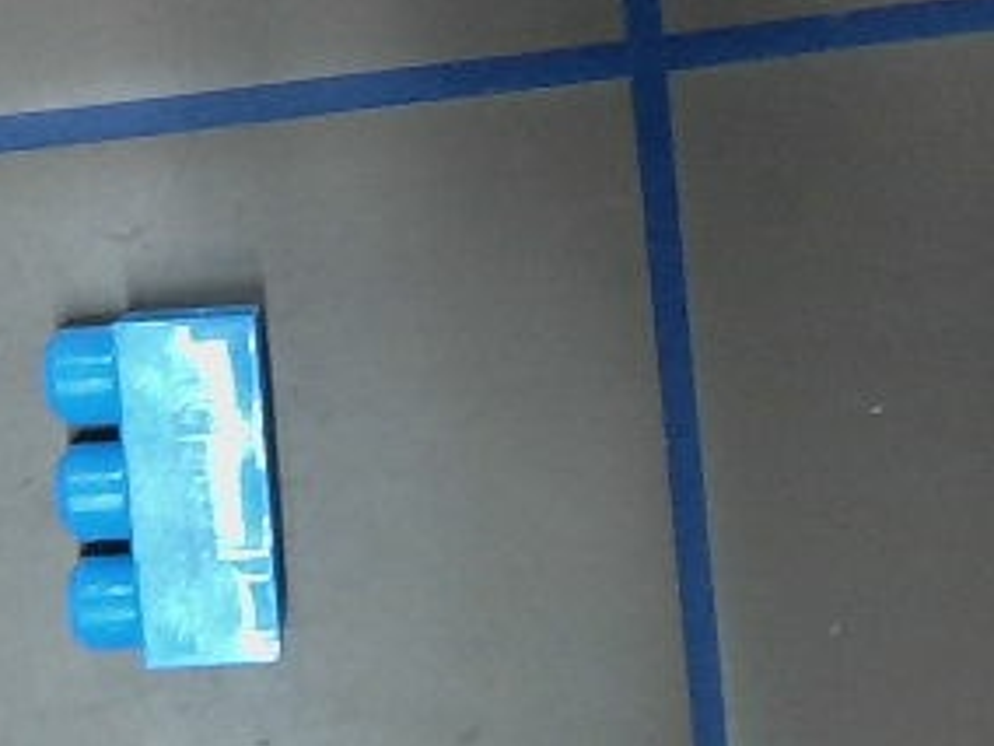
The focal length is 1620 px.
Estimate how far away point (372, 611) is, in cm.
46.4
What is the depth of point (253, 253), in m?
0.447
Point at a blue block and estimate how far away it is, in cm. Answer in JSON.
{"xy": [173, 590], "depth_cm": 42.9}
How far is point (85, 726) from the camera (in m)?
0.468
